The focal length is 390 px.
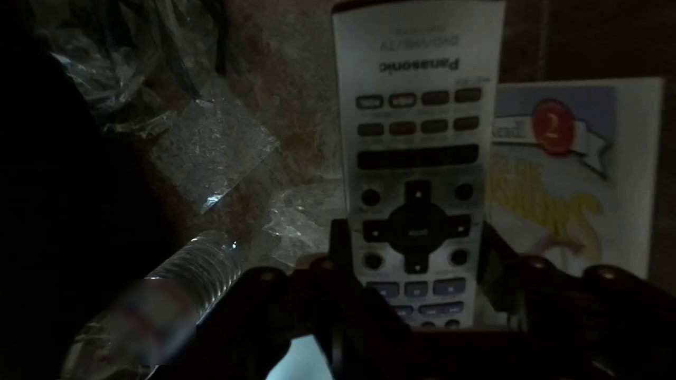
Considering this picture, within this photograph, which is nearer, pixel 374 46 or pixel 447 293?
pixel 374 46

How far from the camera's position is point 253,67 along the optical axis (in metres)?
0.334

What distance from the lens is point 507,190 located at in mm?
222

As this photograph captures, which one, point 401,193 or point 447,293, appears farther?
point 447,293

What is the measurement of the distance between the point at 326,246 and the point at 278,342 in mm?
247

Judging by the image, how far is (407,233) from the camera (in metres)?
0.136

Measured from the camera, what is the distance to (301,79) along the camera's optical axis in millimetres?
326

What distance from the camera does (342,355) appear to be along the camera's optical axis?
10.3cm

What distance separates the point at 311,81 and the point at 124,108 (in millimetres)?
174

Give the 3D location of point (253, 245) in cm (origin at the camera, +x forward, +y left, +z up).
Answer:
(41.1, 9.2, -5.7)

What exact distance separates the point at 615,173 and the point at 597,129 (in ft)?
0.065

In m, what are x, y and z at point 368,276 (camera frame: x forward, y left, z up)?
(0.144, -0.010, -0.031)

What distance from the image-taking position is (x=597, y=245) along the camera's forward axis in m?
0.174

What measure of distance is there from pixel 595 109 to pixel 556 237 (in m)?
0.066

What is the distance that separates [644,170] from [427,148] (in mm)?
98

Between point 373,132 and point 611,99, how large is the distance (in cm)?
10.9

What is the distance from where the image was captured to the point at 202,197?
0.403m

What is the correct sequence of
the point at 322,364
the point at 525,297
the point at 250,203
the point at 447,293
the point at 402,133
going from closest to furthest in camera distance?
the point at 525,297 → the point at 402,133 → the point at 447,293 → the point at 250,203 → the point at 322,364

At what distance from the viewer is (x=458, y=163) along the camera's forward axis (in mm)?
125

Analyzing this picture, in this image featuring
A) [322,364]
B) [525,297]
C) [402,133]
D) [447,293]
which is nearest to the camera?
[525,297]

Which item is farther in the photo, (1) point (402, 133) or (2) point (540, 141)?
(2) point (540, 141)

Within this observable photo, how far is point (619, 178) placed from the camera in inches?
6.34

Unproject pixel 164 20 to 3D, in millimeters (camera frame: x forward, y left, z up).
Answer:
(308, 140, 137)
